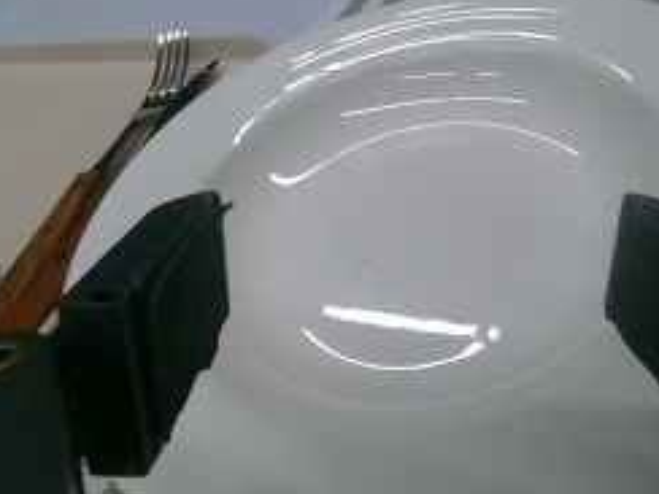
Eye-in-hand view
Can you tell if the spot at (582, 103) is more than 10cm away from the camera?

Yes

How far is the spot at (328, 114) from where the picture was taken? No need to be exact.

23cm

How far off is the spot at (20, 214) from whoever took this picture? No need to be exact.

28cm

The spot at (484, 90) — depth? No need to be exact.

21cm

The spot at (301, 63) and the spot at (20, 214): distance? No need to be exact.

15cm

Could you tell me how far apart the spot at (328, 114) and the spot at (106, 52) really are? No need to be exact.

21cm

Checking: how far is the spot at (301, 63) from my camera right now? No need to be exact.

23cm

